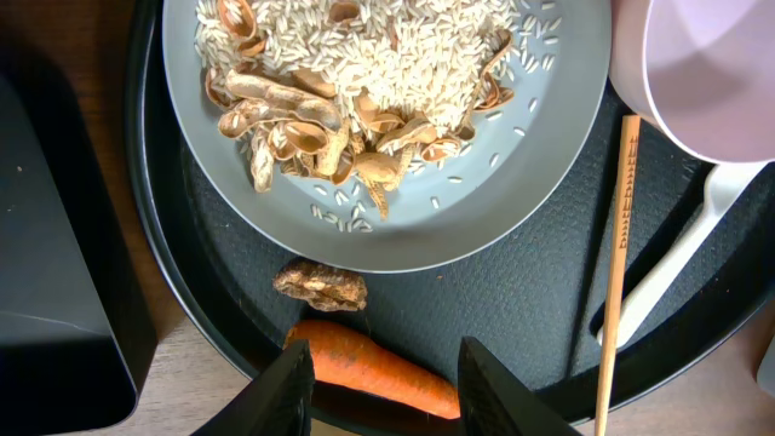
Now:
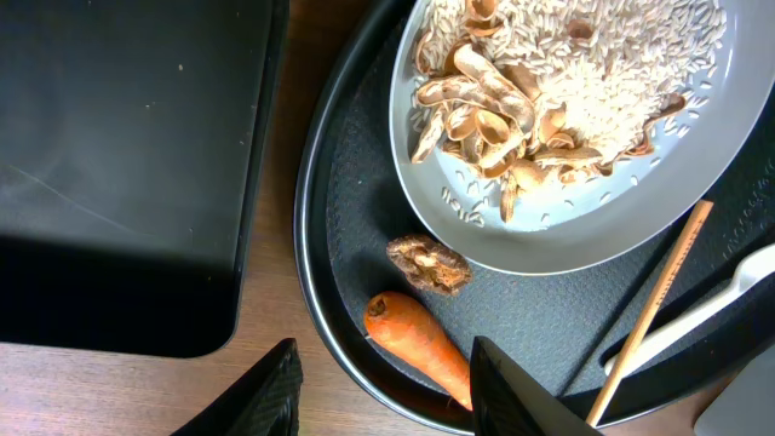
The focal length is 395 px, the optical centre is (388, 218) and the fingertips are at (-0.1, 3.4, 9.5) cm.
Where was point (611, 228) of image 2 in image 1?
[519, 186]
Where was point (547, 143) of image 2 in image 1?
[378, 129]
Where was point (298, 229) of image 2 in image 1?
[171, 291]
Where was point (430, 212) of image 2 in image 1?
[306, 234]
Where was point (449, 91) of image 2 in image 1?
[251, 116]
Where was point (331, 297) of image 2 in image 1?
[256, 339]
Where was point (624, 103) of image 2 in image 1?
[436, 62]
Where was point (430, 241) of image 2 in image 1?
[308, 267]
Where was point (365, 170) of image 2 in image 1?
[226, 212]
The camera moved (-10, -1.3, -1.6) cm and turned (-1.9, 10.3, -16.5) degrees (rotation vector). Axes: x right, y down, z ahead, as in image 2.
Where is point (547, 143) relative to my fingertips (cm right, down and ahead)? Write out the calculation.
In image 1: (378, 129)
Lens distortion: small
Corrected for the turn = (378, 129) rotated by (1.9, -10.3, 16.5) degrees = (335, 104)
Disparity in x = 335 - 547 = -212 px
Pixels from centre = 335 - 388 = -53 px
Depth = (focal length * move right - pixels from centre * move ahead) / disparity = (395 * (-10) - (-53) * (-1.6)) / (-212) = (-3950 - 84.8) / (-212) = -4034.8 / (-212) = 19.0 cm
Right of the camera = (x - centre x) * depth / focal length = (547 - 388) * 19.0 / 395 = 7.6 cm
Down from the camera = (y - centre y) * depth / focal length = (143 - 218) * 19.0 / 395 = -3.6 cm
Offset = (right, down, depth) - fingertips = (7.6, -3.6, 19.0) - (-0.1, 3.4, 9.5) = (7.7, -7.0, 9.5) cm
If I closed now, would that point be between the fingertips? no
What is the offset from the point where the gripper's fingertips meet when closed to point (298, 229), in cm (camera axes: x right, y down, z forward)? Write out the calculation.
In image 1: (171, 291)
Lens distortion: small
Corrected for the turn = (171, 291) rotated by (1.9, -10.3, 16.5) degrees = (57, 203)
Disparity in x = 57 - 298 = -241 px
Pixels from centre = 57 - 388 = -331 px
Depth = (focal length * move right - pixels from centre * move ahead) / disparity = (395 * (-10) - (-331) * (-1.6)) / (-241) = (-3950 - 529.6) / (-241) = -4479.6 / (-241) = 18.6 cm
Right of the camera = (x - centre x) * depth / focal length = (298 - 388) * 18.6 / 395 = -4.2 cm
Down from the camera = (y - centre y) * depth / focal length = (229 - 218) * 18.6 / 395 = 0.5 cm
Offset = (right, down, depth) - fingertips = (-4.2, 0.5, 18.6) - (-0.1, 3.4, 9.5) = (-4.1, -2.9, 9.1) cm
If I closed now, would that point be between the fingertips? no
